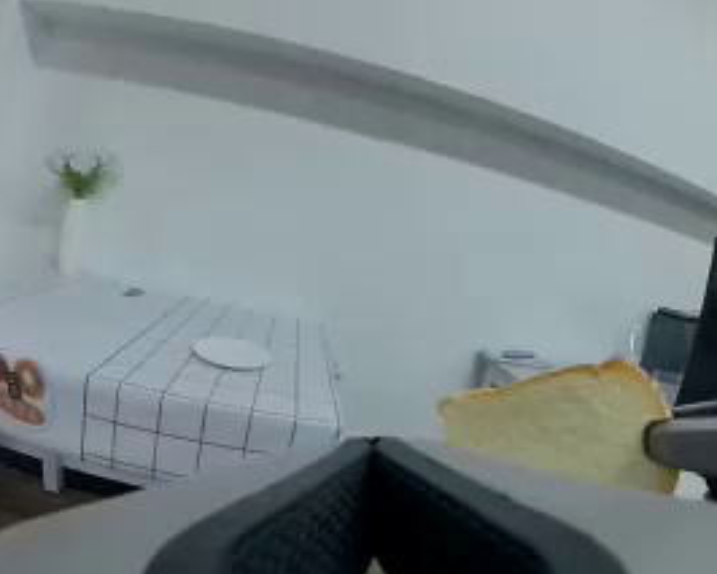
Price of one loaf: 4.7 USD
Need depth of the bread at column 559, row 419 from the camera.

0.215 m

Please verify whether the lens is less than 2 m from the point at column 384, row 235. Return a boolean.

True

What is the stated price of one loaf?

4.7 USD

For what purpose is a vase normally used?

Holding flowers or plants

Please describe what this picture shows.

The picture shows a white room in which a gripper holds a slice of bread, with a table covered by a grid-patterned cloth bearing a plate and a white vase of greenery.

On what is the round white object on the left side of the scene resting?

On the cloth-covered table

